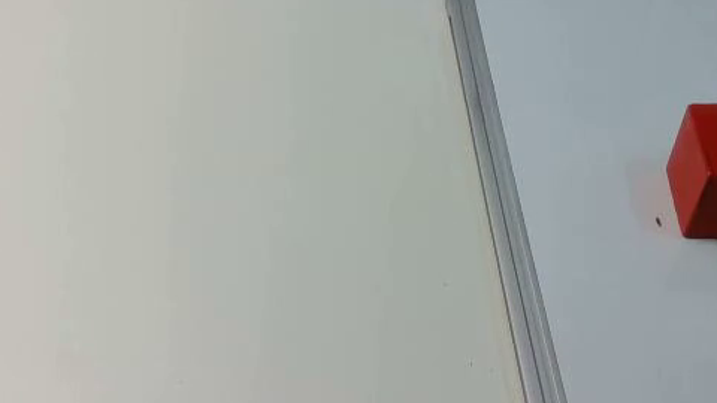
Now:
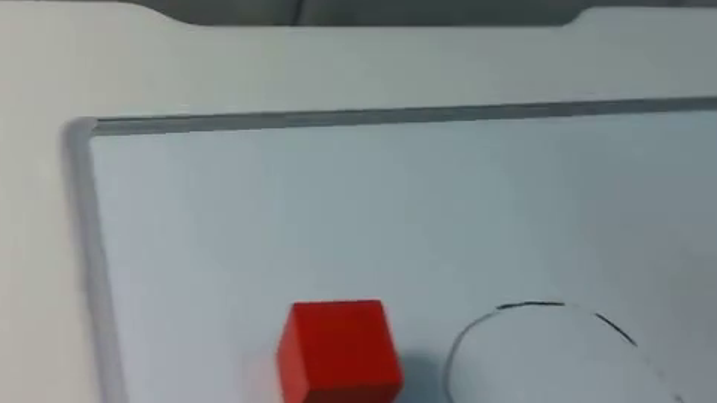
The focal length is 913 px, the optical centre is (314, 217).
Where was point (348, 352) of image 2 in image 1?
out of view
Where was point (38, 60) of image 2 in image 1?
out of view
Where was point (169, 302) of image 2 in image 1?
[554, 123]
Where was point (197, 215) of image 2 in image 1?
[580, 51]
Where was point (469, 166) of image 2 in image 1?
out of view
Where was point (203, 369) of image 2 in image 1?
[590, 179]
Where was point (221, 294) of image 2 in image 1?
[606, 118]
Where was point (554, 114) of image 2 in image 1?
out of view
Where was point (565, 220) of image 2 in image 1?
out of view
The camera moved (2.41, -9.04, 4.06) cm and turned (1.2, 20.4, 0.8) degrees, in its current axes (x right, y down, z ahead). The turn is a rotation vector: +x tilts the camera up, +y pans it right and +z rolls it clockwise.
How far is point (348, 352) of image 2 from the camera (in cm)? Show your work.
In image 1: out of view, so can't triangulate
Estimated depth ~ 44.2 cm
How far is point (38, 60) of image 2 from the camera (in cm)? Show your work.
In image 1: out of view, so can't triangulate
Estimated depth ~ 63.6 cm
